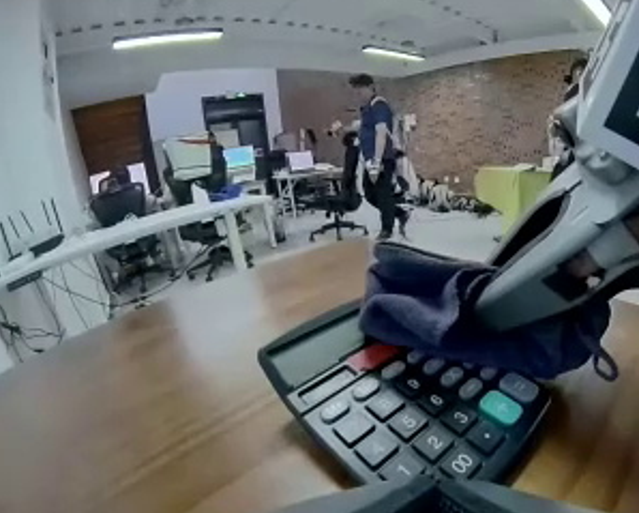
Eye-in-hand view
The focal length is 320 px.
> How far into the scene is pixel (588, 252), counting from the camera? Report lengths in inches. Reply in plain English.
Pixel (588, 252) sits 4 in from the camera.
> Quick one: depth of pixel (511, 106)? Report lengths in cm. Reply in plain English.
From where the picture was taken, pixel (511, 106) is about 382 cm away.
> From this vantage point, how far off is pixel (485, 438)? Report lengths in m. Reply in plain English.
Measured from the camera, pixel (485, 438) is 0.13 m away.
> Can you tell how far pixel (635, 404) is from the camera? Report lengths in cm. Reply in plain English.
The distance between the lens and pixel (635, 404) is 13 cm.
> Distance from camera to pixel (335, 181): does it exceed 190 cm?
yes
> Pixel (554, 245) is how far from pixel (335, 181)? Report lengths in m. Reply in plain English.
The distance from pixel (335, 181) to pixel (554, 245) is 3.70 m.
